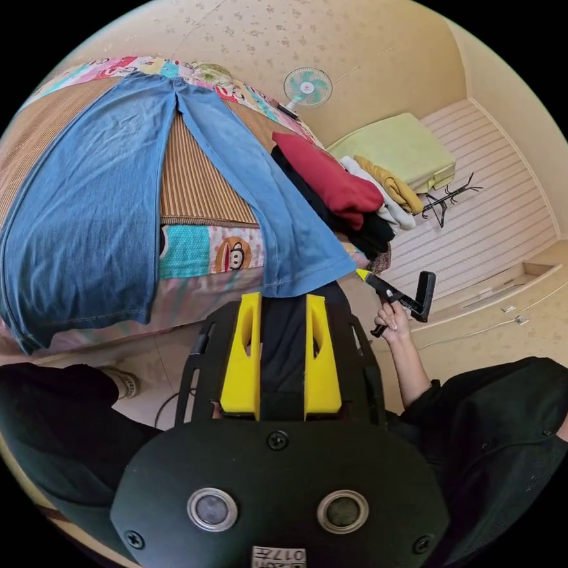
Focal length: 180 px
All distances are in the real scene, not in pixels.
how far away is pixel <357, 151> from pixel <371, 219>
Looks like 1652 mm.
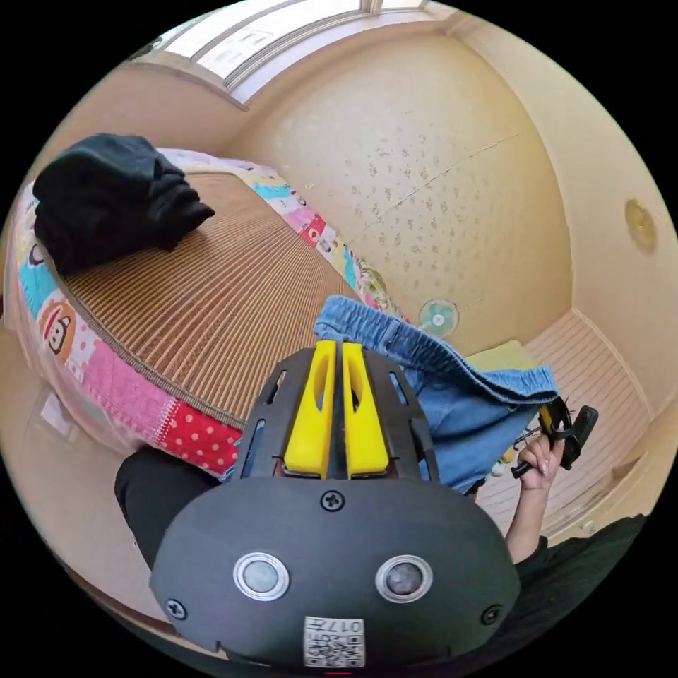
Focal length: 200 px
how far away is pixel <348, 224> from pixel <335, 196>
Looks like 220 mm.
